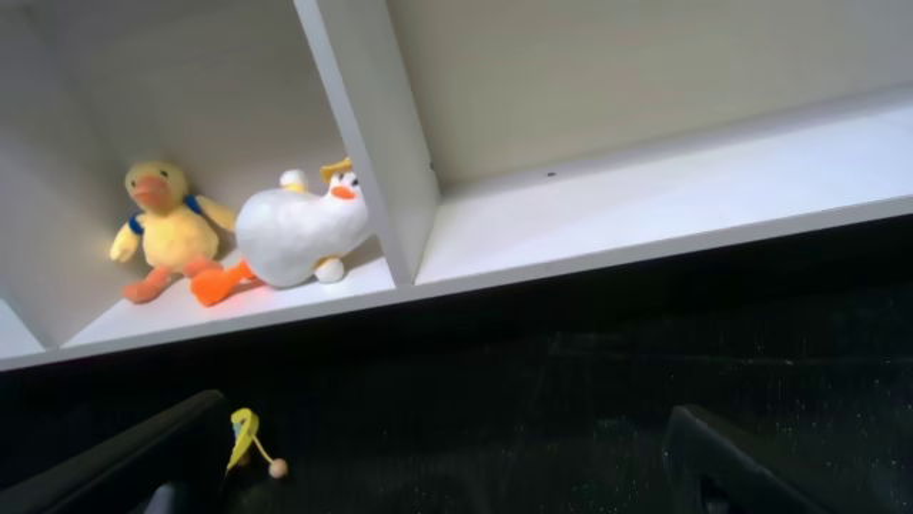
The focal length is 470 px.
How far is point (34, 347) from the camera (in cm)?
38.2
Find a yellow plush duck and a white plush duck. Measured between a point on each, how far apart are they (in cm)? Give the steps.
Yellow plush duck: at (179, 236), depth ≈ 43.2 cm
White plush duck: at (300, 229), depth ≈ 34.0 cm
Gap across the image ≈ 14.4 cm
Depth gap = 43.2 − 34.0 = 9.2 cm
Total distance = √(gap across the image² + depth gap²) = √(14.4² + 9.2²) = 17.1 cm
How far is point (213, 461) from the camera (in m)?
0.089
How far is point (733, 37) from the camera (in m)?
0.407
